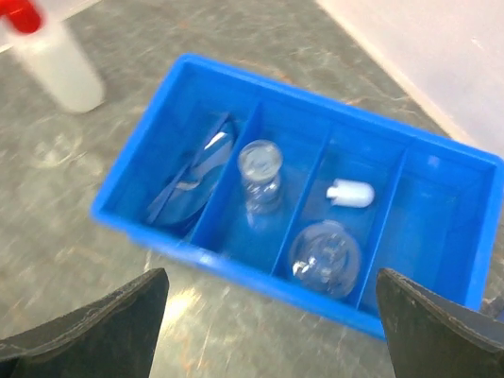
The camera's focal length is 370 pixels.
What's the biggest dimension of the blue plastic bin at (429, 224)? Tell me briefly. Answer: It comes to about 347 millimetres.
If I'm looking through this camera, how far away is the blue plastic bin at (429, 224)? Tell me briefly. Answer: Looks like 416 millimetres.
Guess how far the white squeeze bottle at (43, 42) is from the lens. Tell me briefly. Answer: That's 364 millimetres.
